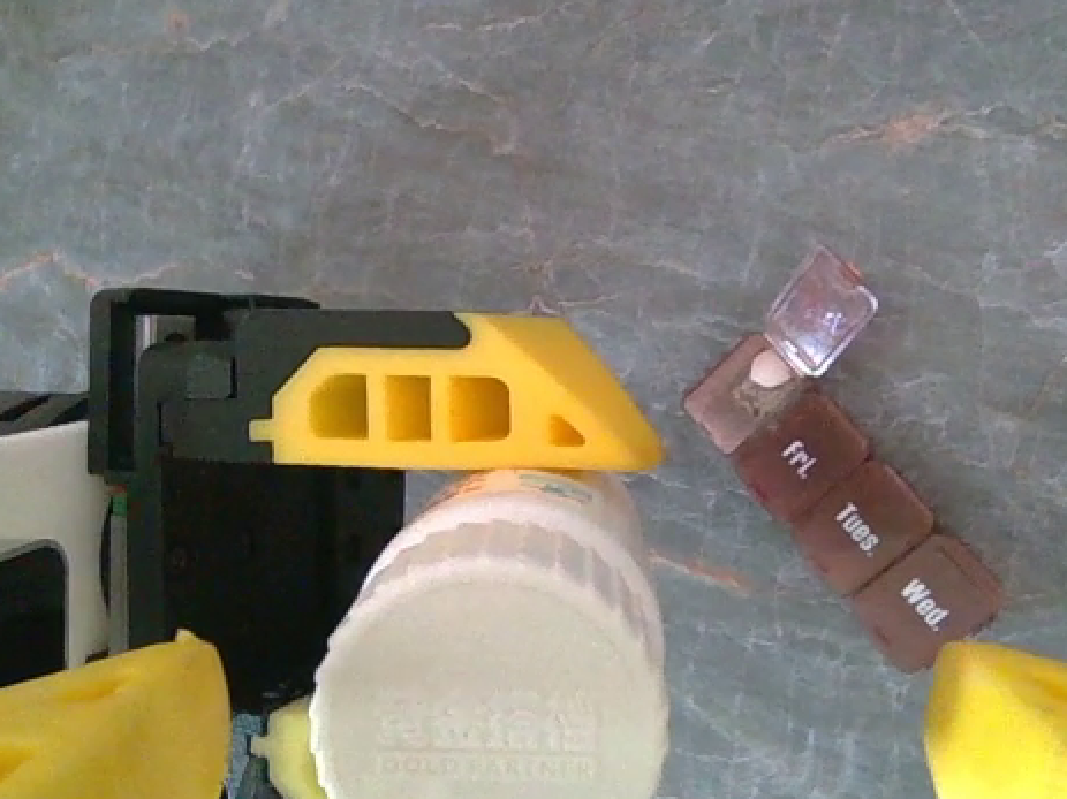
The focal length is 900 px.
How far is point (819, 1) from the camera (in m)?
0.316
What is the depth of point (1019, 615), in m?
0.279
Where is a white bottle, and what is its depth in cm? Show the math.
Pixel: (489, 705)
Edges: (319, 685), (664, 685)
Size in pixels = 664 − 319 = 345 px
Actual size ≈ 3.9 cm
Distance = focal length × actual size / size in pixels = 900 × 3.9 / 345 = 10.2 cm
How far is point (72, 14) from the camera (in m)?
0.515
